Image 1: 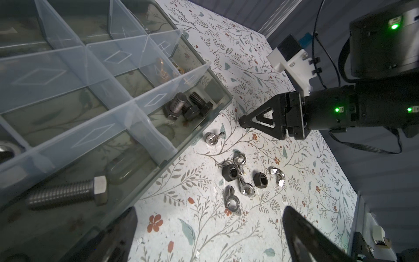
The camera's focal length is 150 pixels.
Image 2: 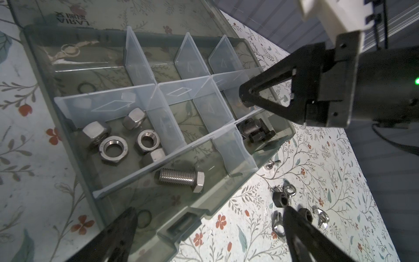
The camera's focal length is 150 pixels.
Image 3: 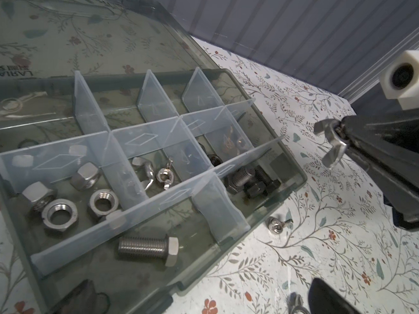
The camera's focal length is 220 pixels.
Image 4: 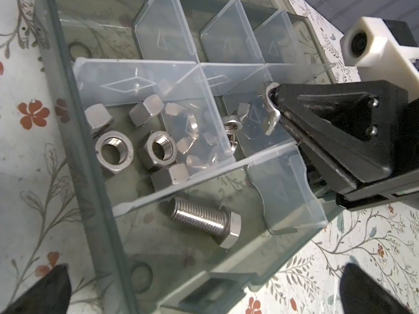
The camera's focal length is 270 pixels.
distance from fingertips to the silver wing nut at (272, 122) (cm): 11.2
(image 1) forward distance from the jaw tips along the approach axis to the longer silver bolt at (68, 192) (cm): 2.2
